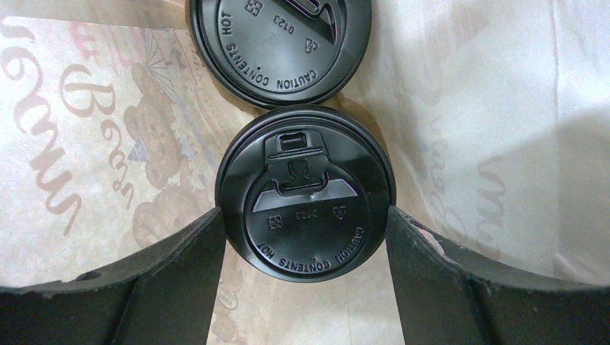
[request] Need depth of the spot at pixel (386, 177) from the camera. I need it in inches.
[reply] 6 in
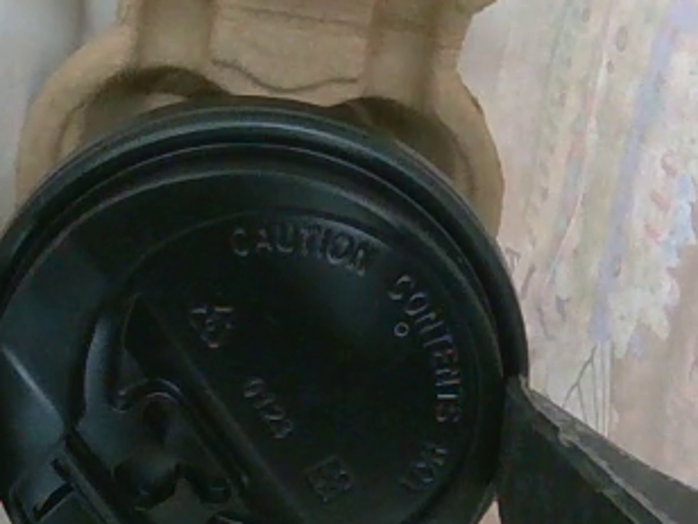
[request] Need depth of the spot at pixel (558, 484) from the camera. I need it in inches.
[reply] 5 in
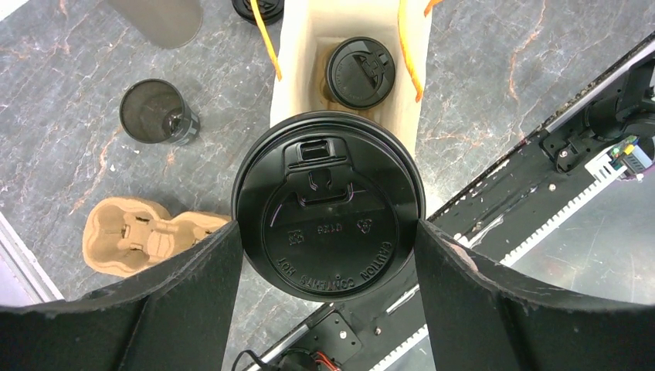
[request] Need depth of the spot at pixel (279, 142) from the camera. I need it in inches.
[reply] 5 in
